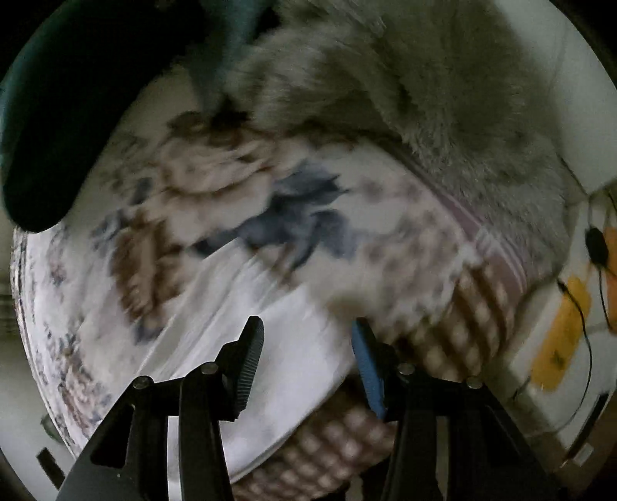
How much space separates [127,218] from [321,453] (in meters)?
0.406

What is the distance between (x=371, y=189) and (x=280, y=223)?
0.305 ft

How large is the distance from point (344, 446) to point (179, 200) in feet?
1.117

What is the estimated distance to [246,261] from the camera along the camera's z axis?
0.751 ft

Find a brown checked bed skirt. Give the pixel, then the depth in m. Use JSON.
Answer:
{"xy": [455, 320], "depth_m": 0.185}

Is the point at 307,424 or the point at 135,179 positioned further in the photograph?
the point at 135,179

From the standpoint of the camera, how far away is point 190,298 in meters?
0.242

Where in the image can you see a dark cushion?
[77,96]

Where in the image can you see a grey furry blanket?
(444, 96)

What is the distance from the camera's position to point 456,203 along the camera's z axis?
0.623 ft

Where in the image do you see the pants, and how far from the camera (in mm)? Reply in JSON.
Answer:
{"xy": [278, 339], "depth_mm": 216}

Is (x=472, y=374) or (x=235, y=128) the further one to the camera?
(x=235, y=128)

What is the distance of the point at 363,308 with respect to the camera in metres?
0.201

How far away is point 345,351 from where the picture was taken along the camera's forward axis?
201 mm

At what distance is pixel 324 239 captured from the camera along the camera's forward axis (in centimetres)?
21.4

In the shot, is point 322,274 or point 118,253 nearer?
point 322,274

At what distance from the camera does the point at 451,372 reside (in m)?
0.181

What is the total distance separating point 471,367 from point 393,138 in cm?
24.6

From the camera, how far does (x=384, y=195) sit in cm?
20.5

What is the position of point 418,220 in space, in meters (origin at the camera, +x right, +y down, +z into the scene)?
(0.100, -0.036, 0.196)

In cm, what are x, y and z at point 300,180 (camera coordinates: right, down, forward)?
(-0.7, -8.0, 22.5)
